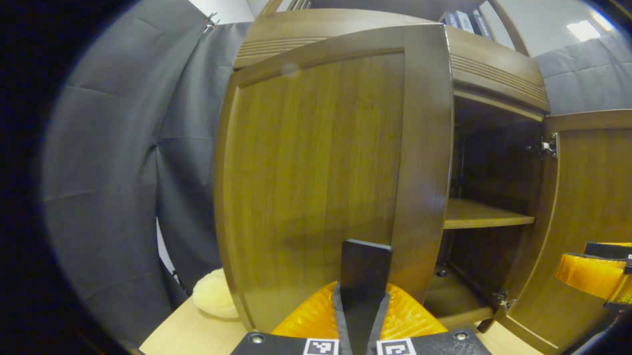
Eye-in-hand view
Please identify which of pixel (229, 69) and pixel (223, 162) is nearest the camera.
Pixel (223, 162).
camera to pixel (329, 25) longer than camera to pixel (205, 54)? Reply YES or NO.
NO.
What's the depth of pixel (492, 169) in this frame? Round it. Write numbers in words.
Forty-one centimetres.
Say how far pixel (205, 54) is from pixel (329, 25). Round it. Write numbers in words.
Ninety-six centimetres.
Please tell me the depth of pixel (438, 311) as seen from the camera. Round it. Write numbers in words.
Thirty-five centimetres.
